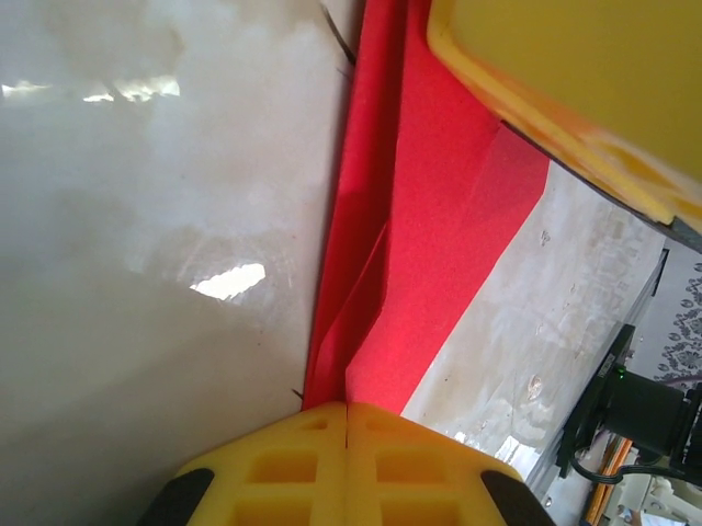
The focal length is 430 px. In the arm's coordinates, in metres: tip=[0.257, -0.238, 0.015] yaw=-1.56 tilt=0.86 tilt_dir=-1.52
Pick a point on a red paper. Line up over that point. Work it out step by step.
Red paper: pixel (440, 185)
Where the gripper would land: (340, 419)
Gap right in the image ~ 0.026 m
Gap up in the image ~ 0.049 m
Image right, in the arm's axes = (cos(yaw), sin(yaw)) = (cos(-1.56), sin(-1.56)) = (0.011, -1.000)
Image up, in the arm's axes = (-sin(yaw), cos(yaw)) = (1.000, 0.011)
Move = gap right * image right + gap up * image up = 0.026 * (0.011, -1.000) + 0.049 * (1.000, 0.011) = (0.049, -0.025) m
Target = tip + move = (0.257, -0.238) + (0.049, -0.025) = (0.306, -0.263) m
Length of the move = sqrt(0.049**2 + (-0.025)**2) = 0.055 m
Already lined up (within 0.02 m)? 0.055 >= 0.02, so no
